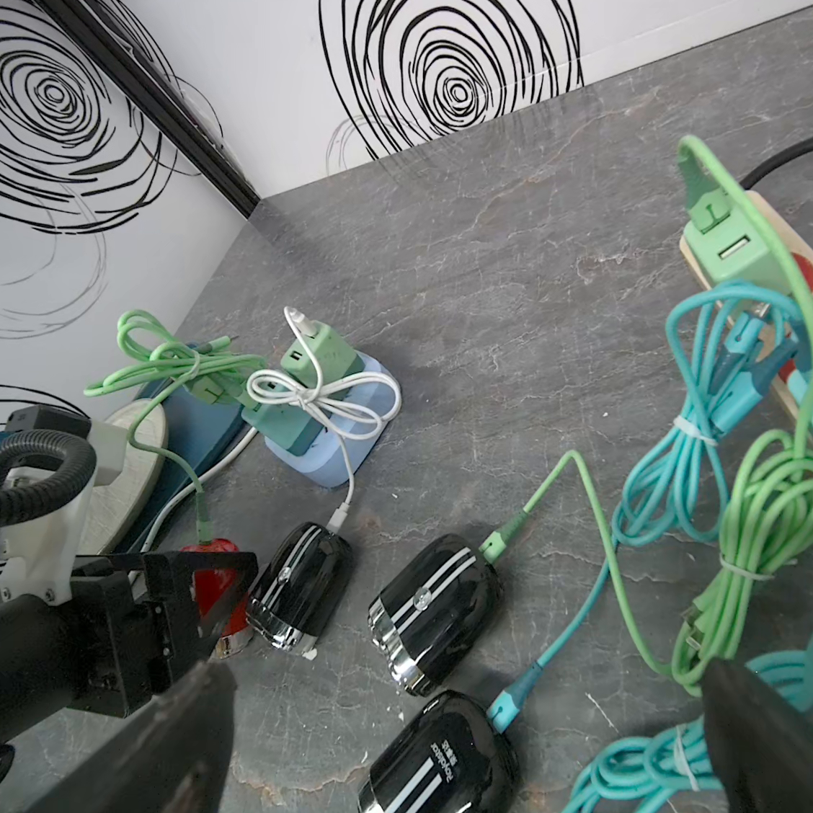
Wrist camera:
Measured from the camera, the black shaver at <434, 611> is 24.2 cm away.
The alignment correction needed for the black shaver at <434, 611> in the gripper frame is 1.9 cm left and 10.4 cm down.
